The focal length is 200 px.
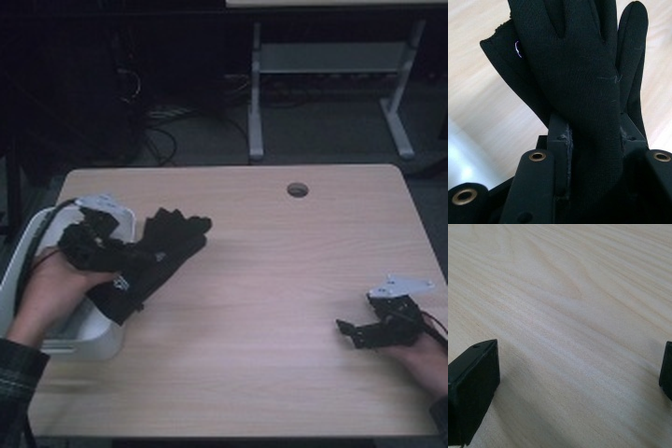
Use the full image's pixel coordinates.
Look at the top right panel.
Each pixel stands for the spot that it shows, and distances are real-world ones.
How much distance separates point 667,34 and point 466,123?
35.9 cm

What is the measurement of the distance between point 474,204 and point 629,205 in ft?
0.185

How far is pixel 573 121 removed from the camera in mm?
91

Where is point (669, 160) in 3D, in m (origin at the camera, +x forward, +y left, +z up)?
(0.070, -0.039, -0.017)

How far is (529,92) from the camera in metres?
0.112

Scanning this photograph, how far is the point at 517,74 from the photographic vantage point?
0.109 m

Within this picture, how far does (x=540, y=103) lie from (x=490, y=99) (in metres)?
0.186

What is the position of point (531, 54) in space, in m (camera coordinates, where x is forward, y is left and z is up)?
(0.094, 0.013, 0.027)

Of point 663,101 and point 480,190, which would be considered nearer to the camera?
point 480,190

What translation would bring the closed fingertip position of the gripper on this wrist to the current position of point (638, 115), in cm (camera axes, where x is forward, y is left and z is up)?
(1.2, -3.5, 0.5)

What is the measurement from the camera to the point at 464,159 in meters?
0.245

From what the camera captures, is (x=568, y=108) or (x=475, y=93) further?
(x=475, y=93)

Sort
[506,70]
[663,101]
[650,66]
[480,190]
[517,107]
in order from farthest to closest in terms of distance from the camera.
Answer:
[650,66] > [663,101] > [517,107] > [506,70] > [480,190]

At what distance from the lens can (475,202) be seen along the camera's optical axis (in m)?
0.059

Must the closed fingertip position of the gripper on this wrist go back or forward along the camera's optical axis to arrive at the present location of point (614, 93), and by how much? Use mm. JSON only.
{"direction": "back", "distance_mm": 26}

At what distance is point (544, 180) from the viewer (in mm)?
62

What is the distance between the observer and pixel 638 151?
7.9cm

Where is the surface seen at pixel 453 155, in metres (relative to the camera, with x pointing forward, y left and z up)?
(0.245, 0.126, -0.051)

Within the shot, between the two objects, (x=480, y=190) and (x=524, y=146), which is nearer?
(x=480, y=190)

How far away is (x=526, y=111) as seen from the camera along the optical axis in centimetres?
27.5

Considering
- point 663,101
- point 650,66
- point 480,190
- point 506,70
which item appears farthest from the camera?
point 650,66

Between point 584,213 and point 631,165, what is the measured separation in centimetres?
2.6

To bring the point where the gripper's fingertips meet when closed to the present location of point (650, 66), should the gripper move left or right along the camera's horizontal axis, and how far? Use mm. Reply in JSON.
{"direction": "right", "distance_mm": 131}

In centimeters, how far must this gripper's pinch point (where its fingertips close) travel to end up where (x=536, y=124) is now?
16.3

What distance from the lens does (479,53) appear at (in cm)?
30.6

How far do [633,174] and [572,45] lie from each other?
6.0 cm
